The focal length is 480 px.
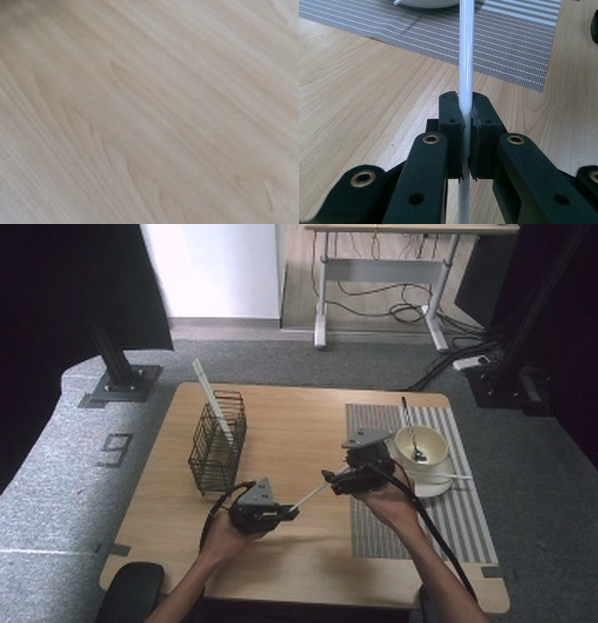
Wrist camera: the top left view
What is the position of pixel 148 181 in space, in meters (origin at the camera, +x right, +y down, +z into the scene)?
(-0.001, 0.045, 0.307)

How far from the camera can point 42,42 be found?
36.6 centimetres

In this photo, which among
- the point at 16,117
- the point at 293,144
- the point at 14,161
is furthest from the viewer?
the point at 293,144

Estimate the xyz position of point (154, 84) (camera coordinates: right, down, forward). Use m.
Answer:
(0.003, -0.020, 0.364)

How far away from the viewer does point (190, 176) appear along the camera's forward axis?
0.317m

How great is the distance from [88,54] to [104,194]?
0.123 m

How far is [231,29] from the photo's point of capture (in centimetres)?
42.7

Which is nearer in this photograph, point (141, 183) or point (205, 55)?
point (141, 183)

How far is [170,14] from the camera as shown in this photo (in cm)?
42.2

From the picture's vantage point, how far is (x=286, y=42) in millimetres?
431

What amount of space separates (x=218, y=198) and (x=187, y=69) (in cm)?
11.5

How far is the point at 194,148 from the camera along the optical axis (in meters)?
0.334

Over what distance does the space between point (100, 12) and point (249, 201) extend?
195mm

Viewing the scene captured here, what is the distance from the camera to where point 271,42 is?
0.427 metres

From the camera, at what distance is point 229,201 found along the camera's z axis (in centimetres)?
31.3

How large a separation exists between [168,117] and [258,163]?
6.9 cm

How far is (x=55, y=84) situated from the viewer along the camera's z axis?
0.342 m

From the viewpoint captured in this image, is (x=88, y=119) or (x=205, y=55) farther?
(x=205, y=55)

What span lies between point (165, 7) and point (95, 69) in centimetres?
10.2

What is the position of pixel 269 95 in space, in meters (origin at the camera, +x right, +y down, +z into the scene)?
(0.089, -0.011, 0.384)

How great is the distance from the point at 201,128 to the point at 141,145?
0.048 metres

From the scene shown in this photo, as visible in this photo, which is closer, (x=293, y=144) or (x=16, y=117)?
(x=16, y=117)

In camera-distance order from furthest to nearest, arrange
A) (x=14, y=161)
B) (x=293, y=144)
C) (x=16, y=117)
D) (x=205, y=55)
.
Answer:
(x=205, y=55) → (x=293, y=144) → (x=16, y=117) → (x=14, y=161)
